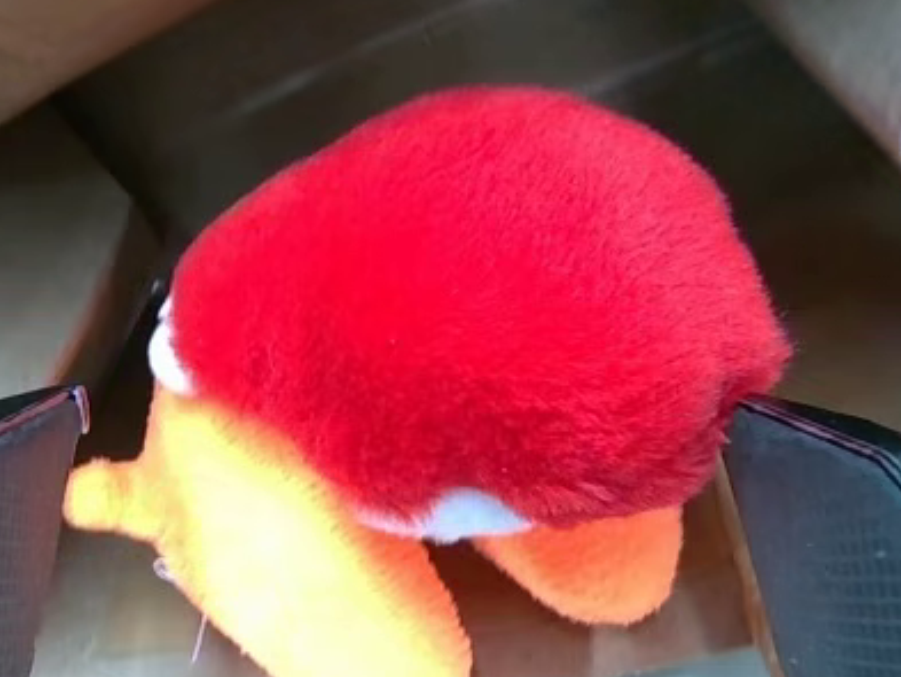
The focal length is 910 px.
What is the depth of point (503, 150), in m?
0.106
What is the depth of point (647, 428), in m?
0.093
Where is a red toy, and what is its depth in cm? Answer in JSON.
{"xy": [475, 294], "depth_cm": 9.9}
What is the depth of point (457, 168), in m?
0.107
